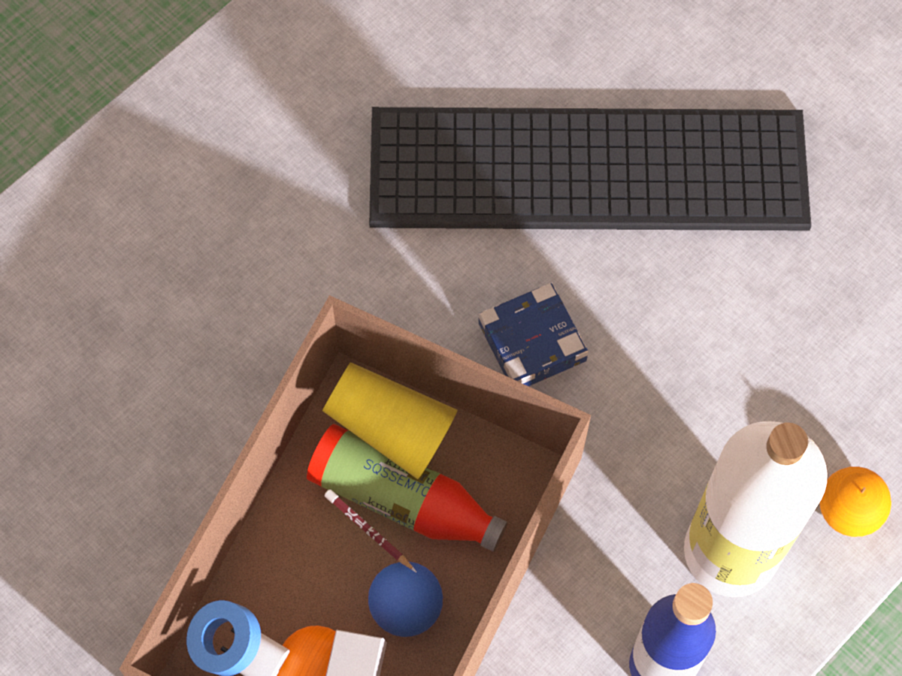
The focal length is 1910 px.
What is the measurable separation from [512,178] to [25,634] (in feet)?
2.090

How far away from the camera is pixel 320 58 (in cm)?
195.6

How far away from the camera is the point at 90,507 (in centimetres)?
177.6

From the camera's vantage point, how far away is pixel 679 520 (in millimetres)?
1774

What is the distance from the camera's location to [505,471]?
1788mm

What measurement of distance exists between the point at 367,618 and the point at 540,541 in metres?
0.173

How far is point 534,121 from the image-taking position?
6.271ft

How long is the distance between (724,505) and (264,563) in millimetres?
446

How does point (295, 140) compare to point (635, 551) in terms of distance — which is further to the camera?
point (295, 140)

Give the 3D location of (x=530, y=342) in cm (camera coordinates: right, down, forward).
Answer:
(7.5, 0.5, 181.0)

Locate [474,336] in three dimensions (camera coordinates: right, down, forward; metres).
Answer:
(0.023, -0.002, 1.842)

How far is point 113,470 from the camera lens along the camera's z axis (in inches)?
70.44

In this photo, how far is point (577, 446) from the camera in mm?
1696

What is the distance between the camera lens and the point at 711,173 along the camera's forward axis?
1890mm

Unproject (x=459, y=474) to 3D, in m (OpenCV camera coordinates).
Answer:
(0.008, 0.128, 1.787)

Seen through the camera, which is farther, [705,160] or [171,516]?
[705,160]

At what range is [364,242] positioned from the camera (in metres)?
1.879

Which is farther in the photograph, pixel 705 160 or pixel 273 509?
pixel 705 160

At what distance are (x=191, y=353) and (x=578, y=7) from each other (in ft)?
1.782

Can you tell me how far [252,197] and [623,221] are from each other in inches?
14.49

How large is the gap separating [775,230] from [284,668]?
0.650 metres
